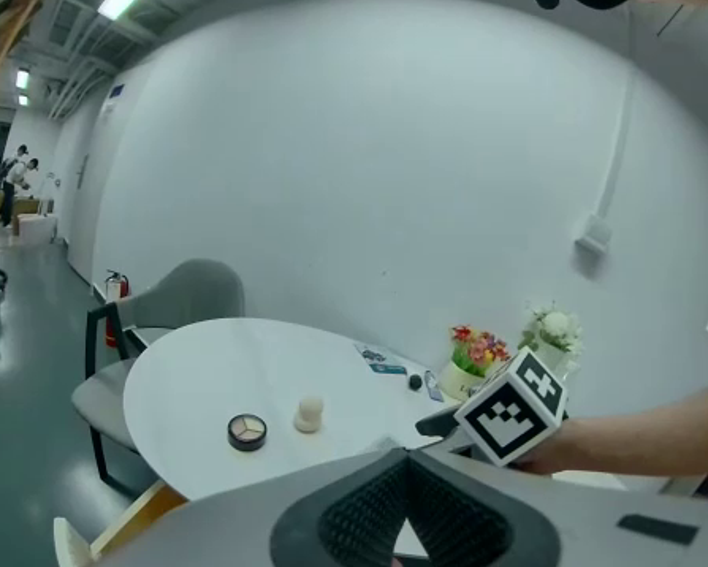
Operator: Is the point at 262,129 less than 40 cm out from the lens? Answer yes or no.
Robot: No
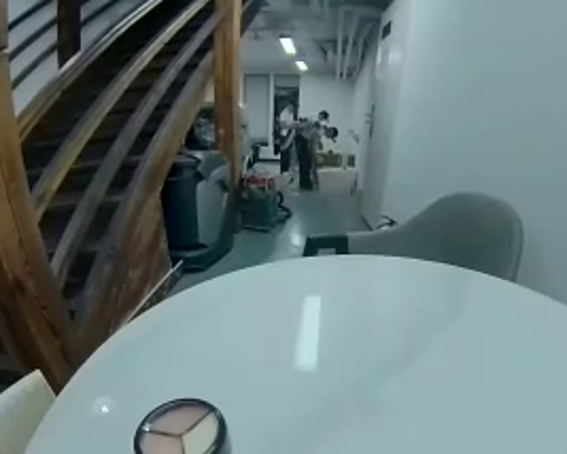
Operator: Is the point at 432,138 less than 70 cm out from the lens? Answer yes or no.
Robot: No
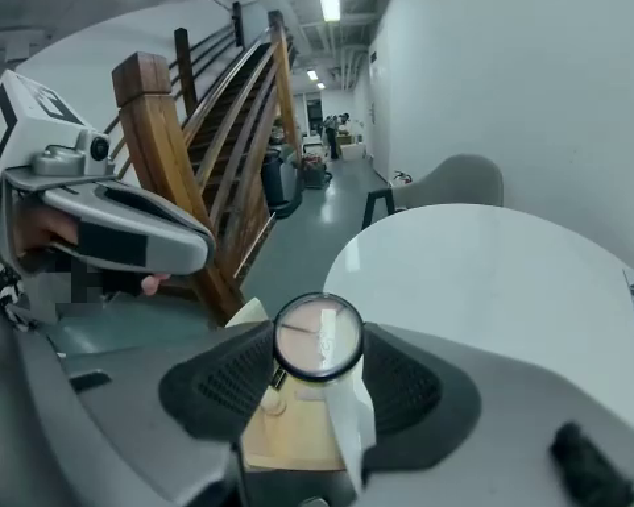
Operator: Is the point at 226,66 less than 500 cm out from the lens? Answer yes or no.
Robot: Yes
